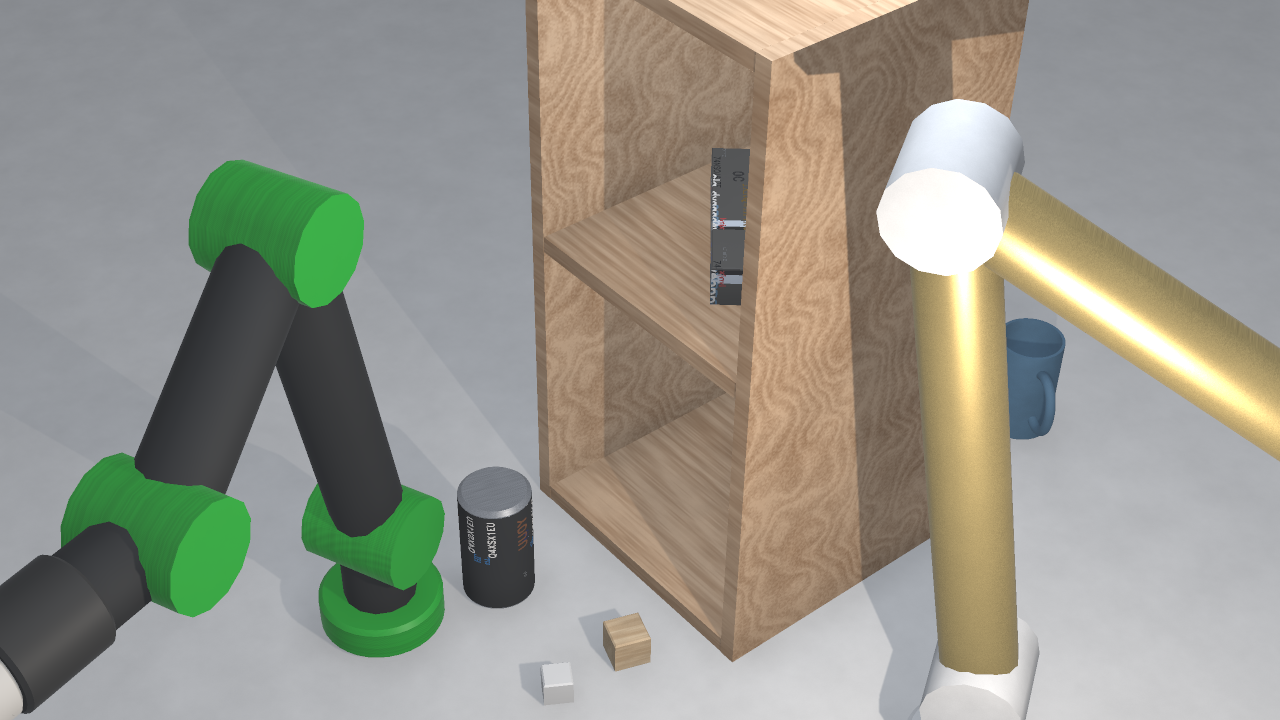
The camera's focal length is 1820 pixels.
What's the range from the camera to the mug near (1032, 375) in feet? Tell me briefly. Around 5.9 ft.
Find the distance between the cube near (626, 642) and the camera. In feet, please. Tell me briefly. Close to 5.2 ft.
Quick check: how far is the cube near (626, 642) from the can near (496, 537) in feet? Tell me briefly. ~0.5 ft
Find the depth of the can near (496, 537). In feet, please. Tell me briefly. Roughly 5.2 ft from the viewpoint.
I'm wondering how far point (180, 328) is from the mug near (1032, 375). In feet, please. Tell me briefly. Somewhere around 3.0 ft.
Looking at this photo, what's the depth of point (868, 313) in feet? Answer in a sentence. Point (868, 313) sits about 4.8 ft away.
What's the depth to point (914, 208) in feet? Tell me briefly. Maybe 3.8 ft.
